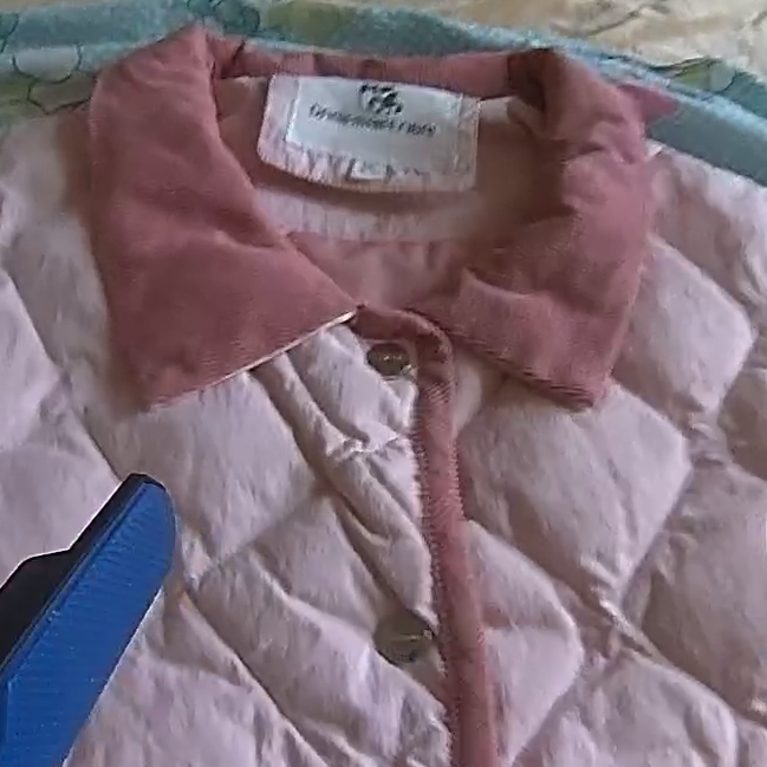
> depth from camera for the white label at (351, 131)
No need to be exact.
It's about 11 inches away.
> Find the distance between the white label at (351, 131) and the pink quilted jacket at (469, 745). No need to be exact.
That's roughly 9 inches.
> How long is the white label at (351, 131) in actual size? No need to be exact.
close to 3 inches
